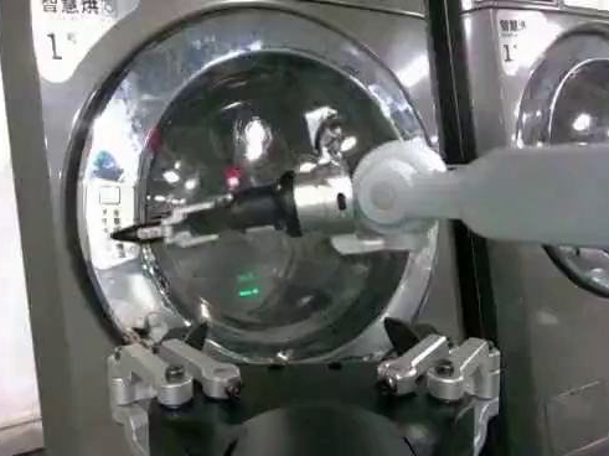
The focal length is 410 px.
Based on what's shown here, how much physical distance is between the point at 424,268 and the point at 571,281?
1.316 feet

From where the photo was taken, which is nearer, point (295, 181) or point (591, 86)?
point (295, 181)

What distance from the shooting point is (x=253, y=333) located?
57.3cm

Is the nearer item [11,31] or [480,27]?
[11,31]

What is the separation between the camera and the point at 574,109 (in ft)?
2.916

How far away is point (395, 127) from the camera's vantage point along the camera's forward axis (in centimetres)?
66.4

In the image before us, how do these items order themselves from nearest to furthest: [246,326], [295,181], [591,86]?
[295,181]
[246,326]
[591,86]

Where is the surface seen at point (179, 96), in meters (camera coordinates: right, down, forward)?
(-0.168, -0.176, 0.539)

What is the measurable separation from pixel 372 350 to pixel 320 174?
0.311 m

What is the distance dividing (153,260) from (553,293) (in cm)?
74.6

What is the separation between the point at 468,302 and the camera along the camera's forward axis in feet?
2.613

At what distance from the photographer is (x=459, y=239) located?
76.1cm

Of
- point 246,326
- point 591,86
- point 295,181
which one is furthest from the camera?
point 591,86

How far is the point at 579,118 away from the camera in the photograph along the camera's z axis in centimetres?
90.0

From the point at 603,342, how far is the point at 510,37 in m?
0.642

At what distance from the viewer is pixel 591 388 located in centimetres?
85.3

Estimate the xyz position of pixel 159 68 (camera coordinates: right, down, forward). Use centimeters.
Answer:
(-18.9, -20.7, 52.2)

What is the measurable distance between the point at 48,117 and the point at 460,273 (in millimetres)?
711

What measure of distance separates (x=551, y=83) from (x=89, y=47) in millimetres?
836

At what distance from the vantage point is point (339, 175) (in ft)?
1.274

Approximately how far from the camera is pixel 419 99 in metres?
0.710

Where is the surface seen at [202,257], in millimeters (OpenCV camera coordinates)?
(-143, 41, 565)

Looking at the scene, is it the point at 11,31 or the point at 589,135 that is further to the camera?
the point at 589,135
